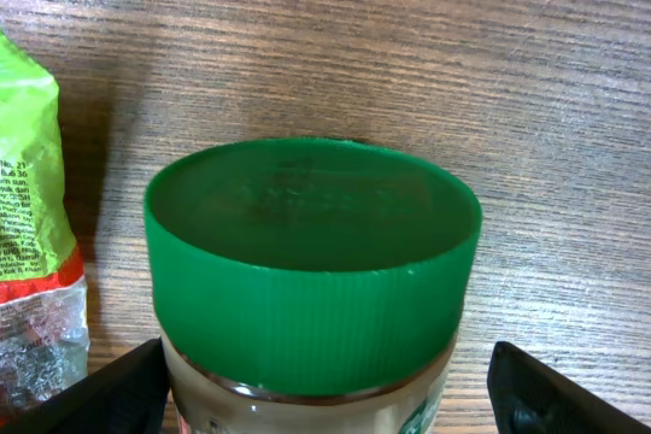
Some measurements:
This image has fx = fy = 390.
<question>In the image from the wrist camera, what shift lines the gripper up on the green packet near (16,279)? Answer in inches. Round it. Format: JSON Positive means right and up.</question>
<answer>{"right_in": -3, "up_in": 0}</answer>
